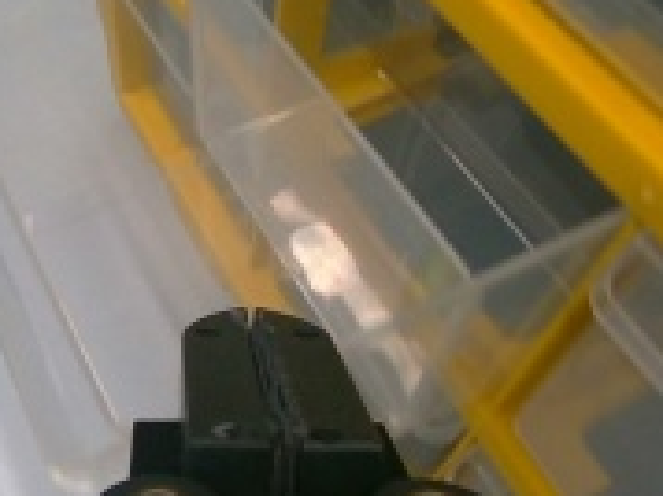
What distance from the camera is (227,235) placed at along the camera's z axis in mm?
360

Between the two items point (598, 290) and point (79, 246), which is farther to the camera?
point (79, 246)

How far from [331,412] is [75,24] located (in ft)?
0.491

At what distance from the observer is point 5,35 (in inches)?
7.44

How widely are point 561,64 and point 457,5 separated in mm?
27

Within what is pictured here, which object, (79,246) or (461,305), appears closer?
(461,305)

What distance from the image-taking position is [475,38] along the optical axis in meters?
0.168

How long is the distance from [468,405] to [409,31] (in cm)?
12.6

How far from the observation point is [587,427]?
19.1cm

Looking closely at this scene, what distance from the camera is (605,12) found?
0.497ft

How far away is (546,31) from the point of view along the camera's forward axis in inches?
6.23

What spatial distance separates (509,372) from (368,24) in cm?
12.3

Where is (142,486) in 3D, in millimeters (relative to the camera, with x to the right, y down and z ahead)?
(-18, 23, 73)

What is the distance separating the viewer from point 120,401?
1.083 ft

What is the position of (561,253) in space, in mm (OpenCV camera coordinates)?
(39, 1, 152)

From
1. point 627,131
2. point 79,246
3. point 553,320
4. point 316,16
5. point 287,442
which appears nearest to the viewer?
point 287,442

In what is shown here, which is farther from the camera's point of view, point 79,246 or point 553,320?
point 79,246

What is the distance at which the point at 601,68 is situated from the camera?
153mm

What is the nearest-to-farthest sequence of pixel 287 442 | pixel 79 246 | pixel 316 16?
pixel 287 442 < pixel 316 16 < pixel 79 246

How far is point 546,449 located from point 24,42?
16.3cm

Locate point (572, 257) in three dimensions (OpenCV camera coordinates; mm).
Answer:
(42, 2, 156)

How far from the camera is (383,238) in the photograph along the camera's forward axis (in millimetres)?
171

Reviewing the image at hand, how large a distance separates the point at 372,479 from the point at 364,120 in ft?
0.686
